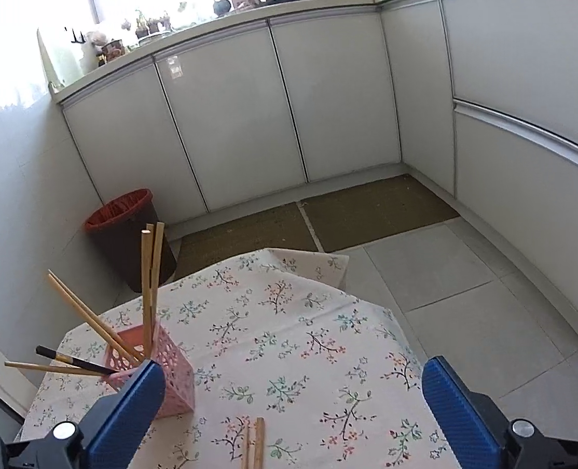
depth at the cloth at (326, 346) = 0.372m
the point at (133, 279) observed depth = 1.014m
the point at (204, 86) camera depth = 0.998m
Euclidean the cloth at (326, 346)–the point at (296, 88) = 0.946m
